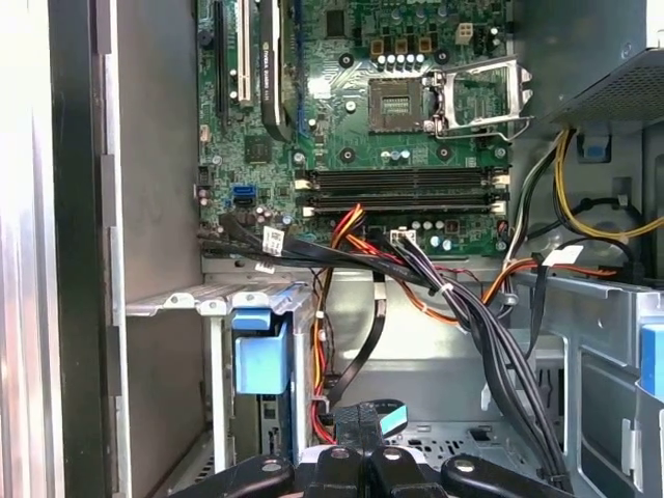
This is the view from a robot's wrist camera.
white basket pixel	not in the image
the motherboard at (x=414, y=105) distance to camera	0.318 meters
the spot at pixel (x=499, y=416) depth value	0.339 meters
